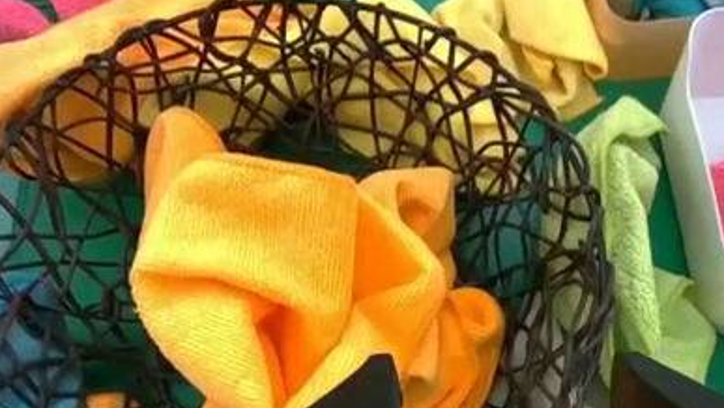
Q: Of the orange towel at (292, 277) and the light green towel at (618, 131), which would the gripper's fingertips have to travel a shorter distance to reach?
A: orange towel
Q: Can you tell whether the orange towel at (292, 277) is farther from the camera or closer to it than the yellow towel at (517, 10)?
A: closer
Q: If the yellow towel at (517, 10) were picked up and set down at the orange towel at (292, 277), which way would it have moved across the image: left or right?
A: left
